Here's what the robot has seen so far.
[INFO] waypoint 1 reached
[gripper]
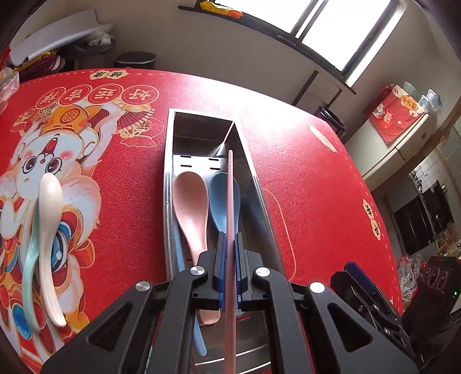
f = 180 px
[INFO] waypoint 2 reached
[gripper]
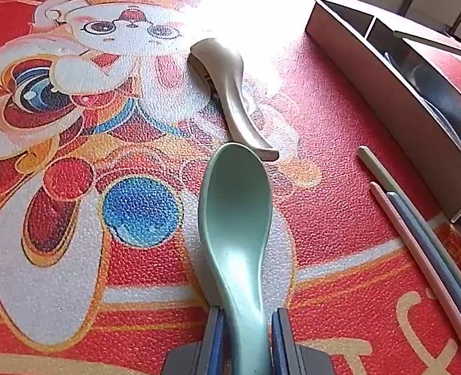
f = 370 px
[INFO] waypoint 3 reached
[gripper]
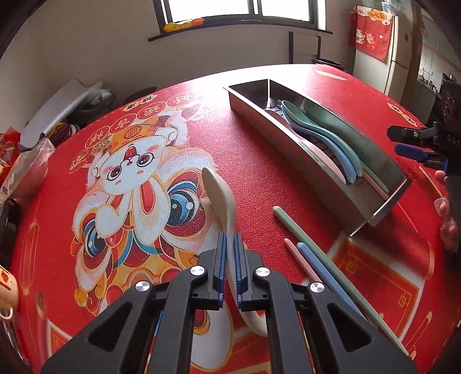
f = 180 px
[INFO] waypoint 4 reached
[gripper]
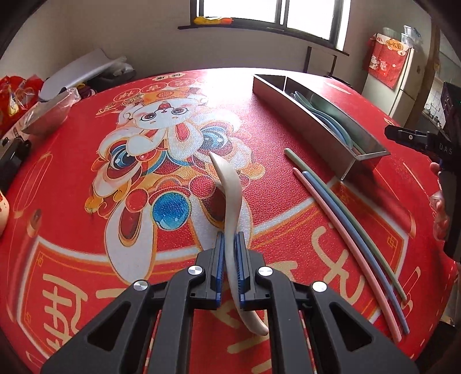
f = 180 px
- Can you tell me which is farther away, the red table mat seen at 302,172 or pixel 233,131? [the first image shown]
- The red table mat seen at 302,172.
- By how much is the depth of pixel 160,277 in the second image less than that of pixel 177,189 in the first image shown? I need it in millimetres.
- 31 mm.
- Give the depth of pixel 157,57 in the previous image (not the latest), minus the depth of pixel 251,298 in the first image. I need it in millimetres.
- 739 mm.
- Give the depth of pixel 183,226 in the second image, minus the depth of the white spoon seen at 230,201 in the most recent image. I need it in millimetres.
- 24 mm.
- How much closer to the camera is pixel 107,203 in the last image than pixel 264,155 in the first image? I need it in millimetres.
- 135 mm.
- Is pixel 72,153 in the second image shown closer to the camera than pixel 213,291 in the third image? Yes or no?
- No.
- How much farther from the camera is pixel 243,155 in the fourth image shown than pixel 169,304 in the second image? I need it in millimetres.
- 65 mm.
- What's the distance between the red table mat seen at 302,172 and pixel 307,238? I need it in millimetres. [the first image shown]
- 129 mm.
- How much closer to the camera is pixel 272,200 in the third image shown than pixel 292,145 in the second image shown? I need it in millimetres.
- 53 mm.
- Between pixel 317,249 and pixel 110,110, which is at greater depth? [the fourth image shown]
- Pixel 110,110.
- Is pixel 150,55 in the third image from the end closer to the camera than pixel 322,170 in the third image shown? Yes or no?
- No.
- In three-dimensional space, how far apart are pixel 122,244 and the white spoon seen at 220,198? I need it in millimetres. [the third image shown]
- 111 mm.
